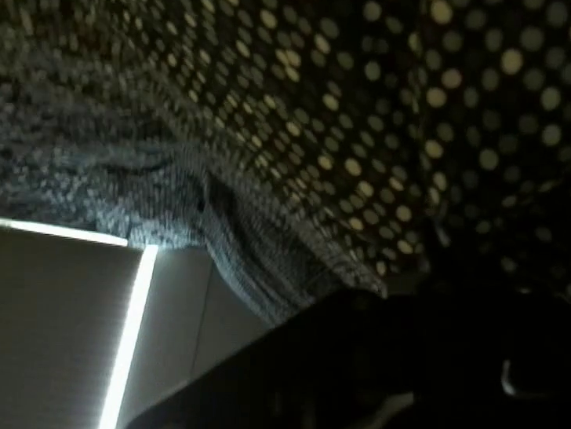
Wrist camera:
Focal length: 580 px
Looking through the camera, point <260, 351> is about 0.105 meters away.
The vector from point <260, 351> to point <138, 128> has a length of 0.678 meters.
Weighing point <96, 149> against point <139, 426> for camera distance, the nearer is point <139, 426>.
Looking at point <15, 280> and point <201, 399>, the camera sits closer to point <201, 399>.
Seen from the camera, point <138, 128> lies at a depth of 0.745 meters.
